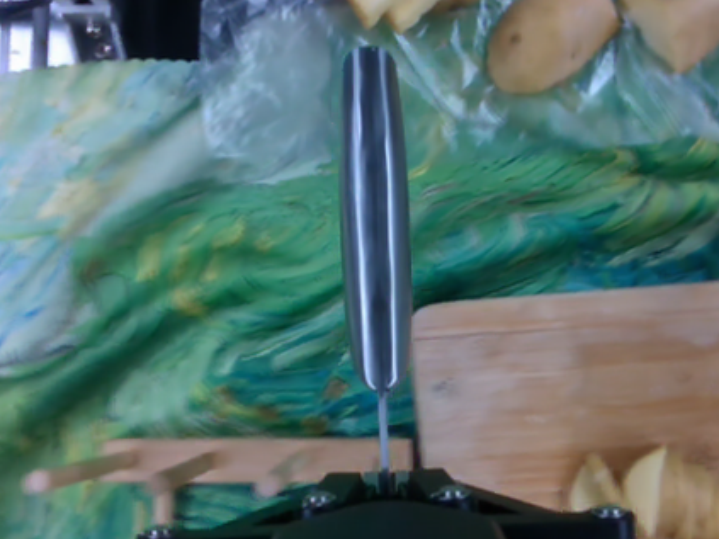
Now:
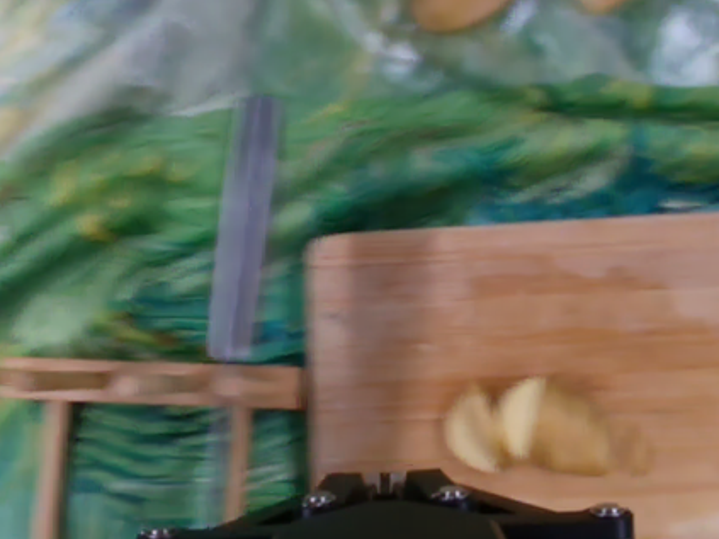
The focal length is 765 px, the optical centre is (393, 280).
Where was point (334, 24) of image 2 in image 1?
[420, 88]
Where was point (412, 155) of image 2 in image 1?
[505, 221]
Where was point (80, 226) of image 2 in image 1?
[173, 301]
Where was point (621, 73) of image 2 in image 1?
[708, 133]
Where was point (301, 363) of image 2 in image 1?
[412, 436]
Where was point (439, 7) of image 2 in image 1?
[523, 69]
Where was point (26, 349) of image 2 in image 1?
[124, 427]
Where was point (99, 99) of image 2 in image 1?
[186, 171]
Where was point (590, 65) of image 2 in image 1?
[677, 125]
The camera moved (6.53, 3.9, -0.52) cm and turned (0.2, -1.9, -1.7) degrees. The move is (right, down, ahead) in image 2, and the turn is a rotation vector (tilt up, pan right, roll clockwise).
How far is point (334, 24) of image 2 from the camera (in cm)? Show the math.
In image 1: (420, 88)
Lens distortion: small
With the camera's turn undone = (420, 88) rotated by (-0.2, 1.9, 1.7) degrees = (451, 92)
Disparity in x = 451 − 334 = 117 px
Pixels from centre = 451 − 393 = 58 px
Depth = (focal length × move right − pixels from centre × move ahead) / disparity = (765 × 6.53 − 58 × (-0.52)) / 117 = (4995.45 − (-30.16)) / 117 = 5025.61 / 117 = 43.0 cm
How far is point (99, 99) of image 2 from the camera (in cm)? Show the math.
In image 1: (186, 171)
Lens distortion: small
With the camera's turn undone = (186, 171) rotated by (-0.2, 1.9, 1.7) degrees = (216, 169)
Disparity in x = 216 − 99 = 117 px
Pixels from centre = 216 − 393 = -177 px
Depth = (focal length × move right − pixels from centre × move ahead) / disparity = (765 × 6.53 − (-177) × (-0.52)) / 117 = (4995.45 − 92.04) / 117 = 4903.41 / 117 = 41.9 cm
